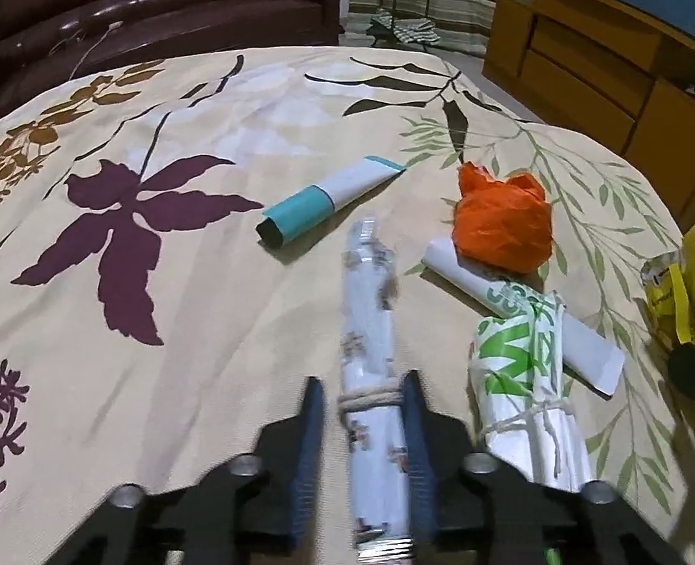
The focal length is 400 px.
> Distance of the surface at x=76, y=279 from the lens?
approximately 15.1 cm
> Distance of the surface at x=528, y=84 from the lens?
approximately 156.2 cm
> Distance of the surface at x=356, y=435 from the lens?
approximately 11.2 cm
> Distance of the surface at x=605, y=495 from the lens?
approximately 6.0 cm
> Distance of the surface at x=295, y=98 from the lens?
approximately 25.7 cm
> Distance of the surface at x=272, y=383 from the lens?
approximately 12.8 cm
